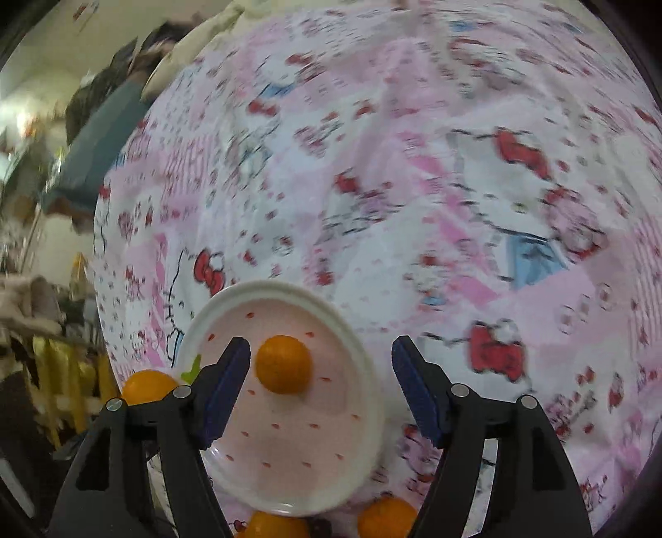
The photo places the patterned pink cloth at (x=414, y=186) at a depth of 181 millimeters.
From the camera, the point at (x=170, y=170) is more distant than the point at (x=381, y=256) by 128 millimeters.
The small orange mandarin at (x=284, y=364) appears at a camera distance of 168 millimeters.
As far as I can tell, the point at (x=312, y=255) is 206 millimeters from the camera.
